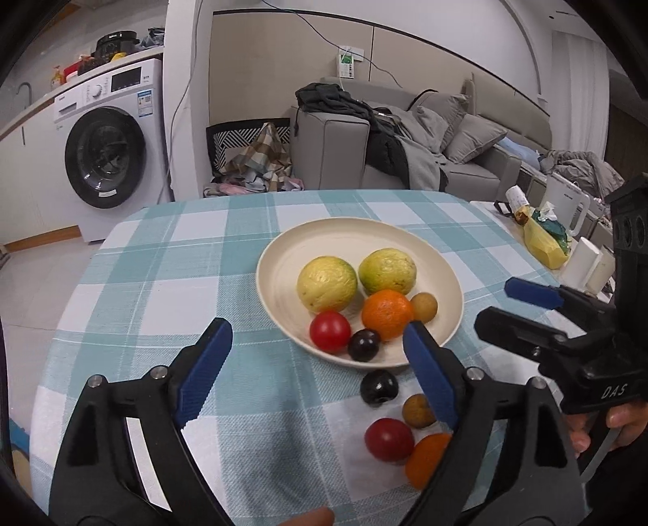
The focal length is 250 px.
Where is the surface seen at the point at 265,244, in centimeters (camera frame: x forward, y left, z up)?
(29.5, 6.3, 1.1)

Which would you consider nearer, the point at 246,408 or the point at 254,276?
the point at 246,408

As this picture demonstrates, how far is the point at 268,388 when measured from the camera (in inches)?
6.16

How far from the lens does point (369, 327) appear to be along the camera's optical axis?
18.1 centimetres

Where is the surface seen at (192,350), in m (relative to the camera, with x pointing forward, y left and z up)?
(0.081, 0.047, -0.037)

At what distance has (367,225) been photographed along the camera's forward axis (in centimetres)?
30.1

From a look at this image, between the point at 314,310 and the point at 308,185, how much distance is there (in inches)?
39.87

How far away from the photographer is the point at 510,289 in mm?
170

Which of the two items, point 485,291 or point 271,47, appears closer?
point 485,291

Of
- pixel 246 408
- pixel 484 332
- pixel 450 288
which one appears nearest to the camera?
pixel 484 332

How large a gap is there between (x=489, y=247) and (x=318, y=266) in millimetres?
308

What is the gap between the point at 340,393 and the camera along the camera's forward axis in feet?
0.518

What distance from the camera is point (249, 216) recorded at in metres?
0.347

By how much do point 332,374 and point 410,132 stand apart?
3.991 feet

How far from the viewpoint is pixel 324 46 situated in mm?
1149

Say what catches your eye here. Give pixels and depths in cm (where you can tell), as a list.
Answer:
- dark plum [363,344]: 16.1 cm
- red tomato [329,330]: 16.7 cm
- longan [418,410]: 12.6 cm
- laundry basket [251,154]: 133.9 cm
- white side table [514,230]: 59.5 cm
- washing machine [105,157]

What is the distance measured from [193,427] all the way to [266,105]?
160.5cm

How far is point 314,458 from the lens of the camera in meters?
0.117
